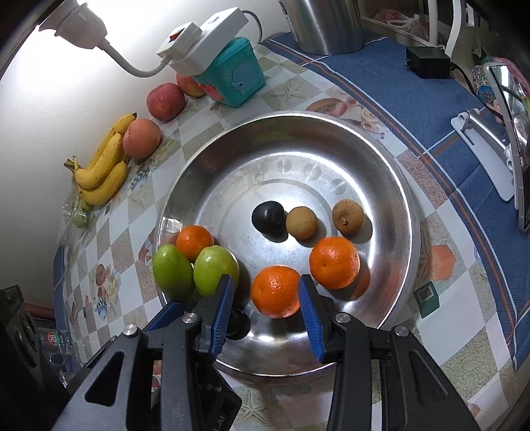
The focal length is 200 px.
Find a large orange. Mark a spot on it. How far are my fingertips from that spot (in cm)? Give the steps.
Where the fingertips would meet: pixel (265, 283), depth ≈ 12.9 cm
Large orange: pixel (334, 259), depth ≈ 12.6 cm
Forward = object depth - fingertip depth = 12.6 - 12.9 = -0.3 cm
Right of the fingertips ≈ 4.4 cm
Down from the fingertips ≈ -1.6 cm
Total distance = sqrt(forward^2 + right^2 + down^2) = sqrt((-0.3)^2 + 4.4^2 + (-1.6)^2) = 4.7 cm
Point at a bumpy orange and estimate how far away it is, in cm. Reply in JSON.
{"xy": [194, 238], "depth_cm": 17.6}
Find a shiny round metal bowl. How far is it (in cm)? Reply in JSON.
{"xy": [295, 159], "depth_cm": 19.0}
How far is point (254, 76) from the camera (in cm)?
22.4
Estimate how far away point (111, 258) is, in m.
0.273
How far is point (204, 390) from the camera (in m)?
0.070
